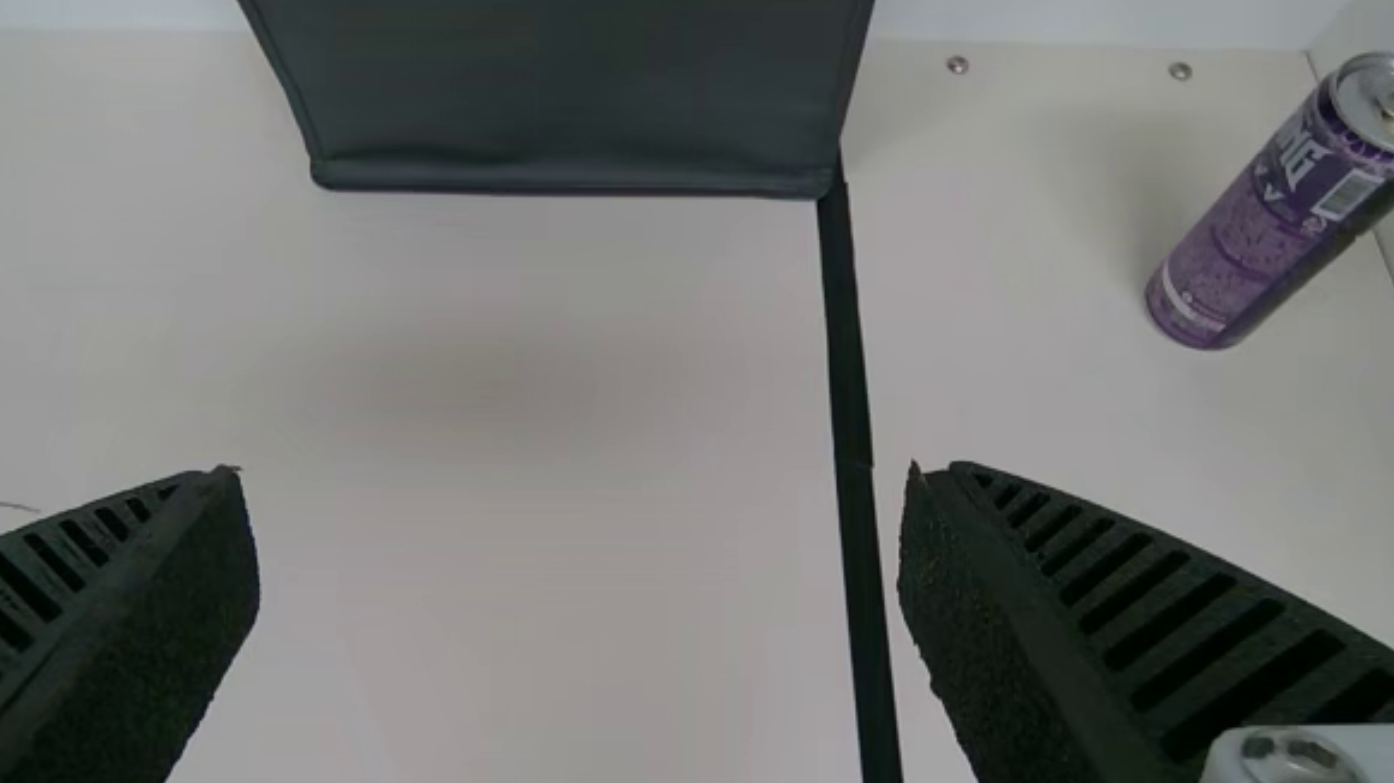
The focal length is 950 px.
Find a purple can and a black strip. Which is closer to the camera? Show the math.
Purple can: at (1279, 202), depth ≈ 40.7 cm
Black strip: at (856, 481), depth ≈ 46.4 cm
Compare the depths: 40.7 < 46.4
Answer: purple can
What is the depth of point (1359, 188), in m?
0.379
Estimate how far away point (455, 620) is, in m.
0.431
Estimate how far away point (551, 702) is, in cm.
41.7
